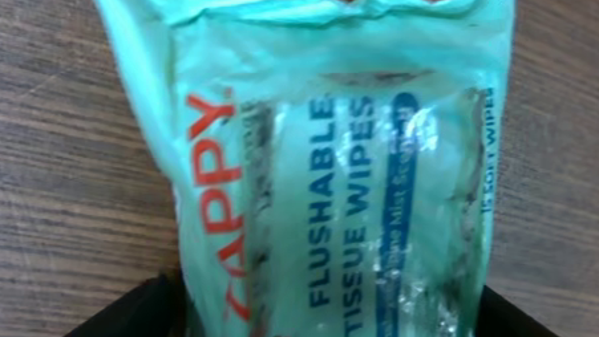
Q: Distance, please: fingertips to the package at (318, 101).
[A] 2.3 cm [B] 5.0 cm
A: [B] 5.0 cm
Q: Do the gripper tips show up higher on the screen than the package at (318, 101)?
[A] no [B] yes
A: [A] no
